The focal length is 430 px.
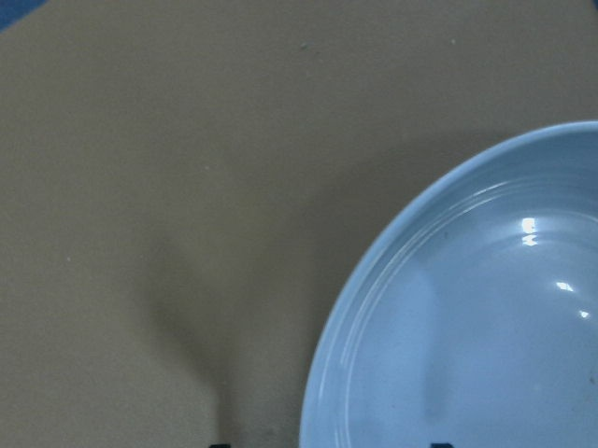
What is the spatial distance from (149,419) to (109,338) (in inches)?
1.25

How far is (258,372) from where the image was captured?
153mm

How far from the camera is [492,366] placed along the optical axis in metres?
0.17

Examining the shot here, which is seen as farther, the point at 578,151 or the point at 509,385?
the point at 509,385

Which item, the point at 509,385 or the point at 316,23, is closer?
the point at 316,23

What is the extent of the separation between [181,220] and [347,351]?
7.2 centimetres

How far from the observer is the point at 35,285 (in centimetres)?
13.7

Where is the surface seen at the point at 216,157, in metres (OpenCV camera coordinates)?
(-0.027, -0.023, 0.143)

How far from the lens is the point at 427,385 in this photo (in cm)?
16.3

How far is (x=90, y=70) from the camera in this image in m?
0.13

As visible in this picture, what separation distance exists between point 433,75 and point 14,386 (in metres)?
0.17

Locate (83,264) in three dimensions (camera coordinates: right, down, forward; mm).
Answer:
(-69, 12, 139)

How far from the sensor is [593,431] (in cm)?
17.8

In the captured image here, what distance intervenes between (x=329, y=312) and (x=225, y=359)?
0.04m

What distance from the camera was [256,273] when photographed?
5.88 inches

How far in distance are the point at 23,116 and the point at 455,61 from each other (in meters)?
0.14

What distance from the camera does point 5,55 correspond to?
0.13 metres

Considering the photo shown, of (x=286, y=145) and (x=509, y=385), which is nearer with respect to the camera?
(x=286, y=145)

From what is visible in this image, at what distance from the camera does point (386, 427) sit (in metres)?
0.16

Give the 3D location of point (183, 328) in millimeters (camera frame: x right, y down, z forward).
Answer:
(-39, 34, 147)

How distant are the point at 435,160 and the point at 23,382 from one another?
0.16 metres
